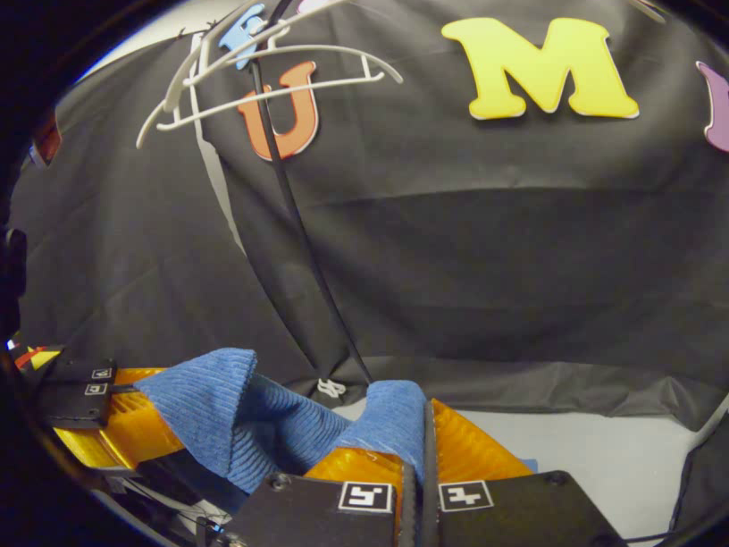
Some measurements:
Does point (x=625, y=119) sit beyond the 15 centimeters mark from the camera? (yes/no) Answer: Yes.
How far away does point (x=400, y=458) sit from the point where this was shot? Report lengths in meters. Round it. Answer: Roughly 0.09 meters.
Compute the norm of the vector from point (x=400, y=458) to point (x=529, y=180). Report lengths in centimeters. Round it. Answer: Roughly 57 centimeters.
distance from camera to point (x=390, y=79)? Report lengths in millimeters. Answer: Roughly 494 millimeters.
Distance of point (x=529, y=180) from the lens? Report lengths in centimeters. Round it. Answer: Roughly 47 centimeters.
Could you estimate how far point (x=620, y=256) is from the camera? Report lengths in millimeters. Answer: Roughly 434 millimeters.
